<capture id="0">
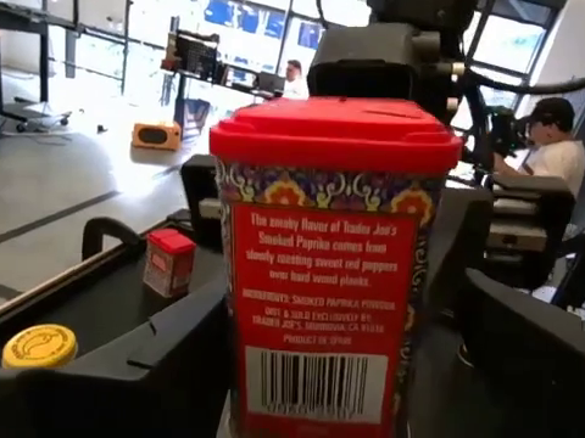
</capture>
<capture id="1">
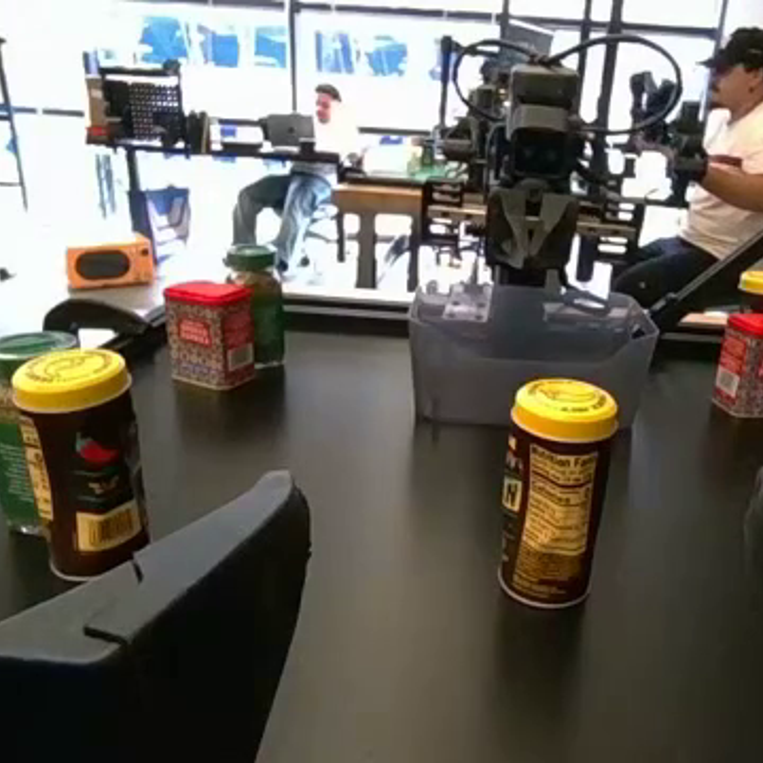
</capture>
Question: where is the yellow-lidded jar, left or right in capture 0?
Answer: left

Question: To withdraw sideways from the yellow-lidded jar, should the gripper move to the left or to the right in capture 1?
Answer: left

